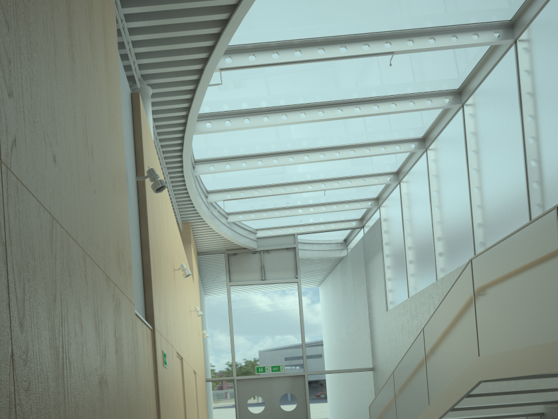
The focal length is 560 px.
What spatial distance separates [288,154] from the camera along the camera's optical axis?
11591 millimetres

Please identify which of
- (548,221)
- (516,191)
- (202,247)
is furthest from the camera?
(202,247)

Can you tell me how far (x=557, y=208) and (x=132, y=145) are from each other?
3448 millimetres

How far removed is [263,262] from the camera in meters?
16.2

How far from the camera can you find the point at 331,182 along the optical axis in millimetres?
13344

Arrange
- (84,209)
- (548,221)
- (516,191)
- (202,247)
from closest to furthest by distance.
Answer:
(84,209) → (548,221) → (516,191) → (202,247)

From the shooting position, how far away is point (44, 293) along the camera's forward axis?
189cm

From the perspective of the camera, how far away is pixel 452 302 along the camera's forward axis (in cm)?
632

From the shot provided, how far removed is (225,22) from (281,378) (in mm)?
10448

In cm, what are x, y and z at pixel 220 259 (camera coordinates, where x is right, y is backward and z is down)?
(-164, -1605, 135)

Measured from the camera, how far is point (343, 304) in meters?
15.9

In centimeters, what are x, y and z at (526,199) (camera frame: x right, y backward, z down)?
(331, -800, -11)

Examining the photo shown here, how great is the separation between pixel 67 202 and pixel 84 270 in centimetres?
31

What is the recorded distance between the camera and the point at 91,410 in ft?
7.47

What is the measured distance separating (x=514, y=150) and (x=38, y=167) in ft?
24.9

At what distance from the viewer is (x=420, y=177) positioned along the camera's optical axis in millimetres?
12133

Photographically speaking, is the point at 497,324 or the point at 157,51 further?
the point at 157,51

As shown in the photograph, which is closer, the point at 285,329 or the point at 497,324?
the point at 497,324

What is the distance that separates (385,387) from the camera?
8813mm

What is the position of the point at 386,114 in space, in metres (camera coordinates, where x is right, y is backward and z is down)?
(1.76, -10.15, -1.45)

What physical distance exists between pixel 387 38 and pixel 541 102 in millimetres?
2134

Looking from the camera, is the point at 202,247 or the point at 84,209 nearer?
the point at 84,209

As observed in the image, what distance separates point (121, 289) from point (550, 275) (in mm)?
3255
